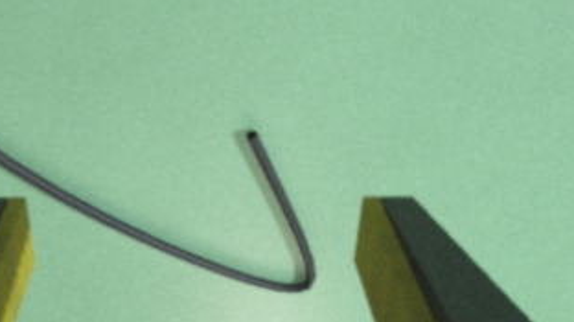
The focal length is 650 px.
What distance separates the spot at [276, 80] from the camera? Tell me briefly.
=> The spot at [276, 80] sits about 19.5 centimeters away.
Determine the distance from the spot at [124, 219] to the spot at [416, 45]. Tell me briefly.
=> Approximately 11.3 centimeters.
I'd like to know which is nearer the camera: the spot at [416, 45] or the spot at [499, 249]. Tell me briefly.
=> Pretty sure it's the spot at [416, 45].
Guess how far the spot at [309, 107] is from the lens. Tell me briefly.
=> 20.6 centimeters, roughly.
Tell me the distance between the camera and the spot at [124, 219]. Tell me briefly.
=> Looks like 22.2 centimeters.
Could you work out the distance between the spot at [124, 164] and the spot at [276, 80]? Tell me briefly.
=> Best guess: 5.6 centimeters.
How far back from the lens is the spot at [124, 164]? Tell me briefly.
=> The depth is 20.5 centimeters.
